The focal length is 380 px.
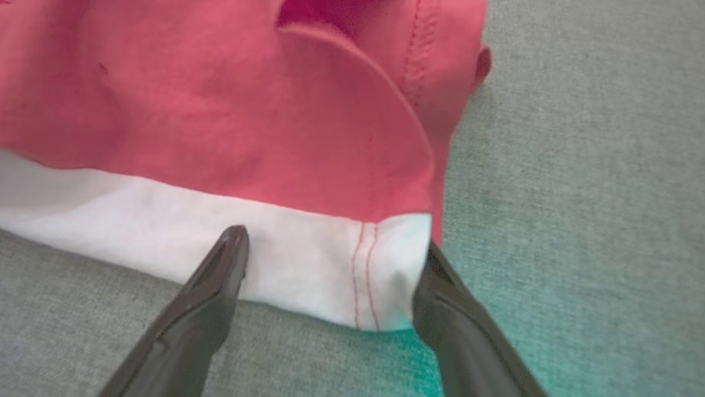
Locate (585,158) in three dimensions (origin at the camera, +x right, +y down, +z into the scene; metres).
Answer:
(0.077, -0.013, 0.131)

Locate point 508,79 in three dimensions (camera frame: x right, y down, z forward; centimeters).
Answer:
(5.9, -4.5, 14.8)

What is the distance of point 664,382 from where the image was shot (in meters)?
0.099

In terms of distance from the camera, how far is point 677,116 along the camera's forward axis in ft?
0.474

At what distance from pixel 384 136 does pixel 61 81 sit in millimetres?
92

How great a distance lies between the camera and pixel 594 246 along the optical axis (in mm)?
115

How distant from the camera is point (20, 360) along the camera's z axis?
3.62 inches

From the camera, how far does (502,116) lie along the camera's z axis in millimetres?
138

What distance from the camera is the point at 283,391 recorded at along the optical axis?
9.3cm

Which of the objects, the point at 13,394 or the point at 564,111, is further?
the point at 564,111

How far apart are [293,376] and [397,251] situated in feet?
0.137

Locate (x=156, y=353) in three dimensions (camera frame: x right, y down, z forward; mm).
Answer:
(-35, 28, 64)

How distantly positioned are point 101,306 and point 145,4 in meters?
0.090

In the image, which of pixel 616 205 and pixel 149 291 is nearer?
pixel 149 291

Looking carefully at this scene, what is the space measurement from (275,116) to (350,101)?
0.076ft

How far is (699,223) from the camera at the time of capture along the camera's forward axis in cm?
12.2

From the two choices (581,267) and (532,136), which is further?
(532,136)

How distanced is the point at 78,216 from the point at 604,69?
195 mm

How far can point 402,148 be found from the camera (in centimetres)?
9.7

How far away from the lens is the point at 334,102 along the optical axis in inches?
4.06
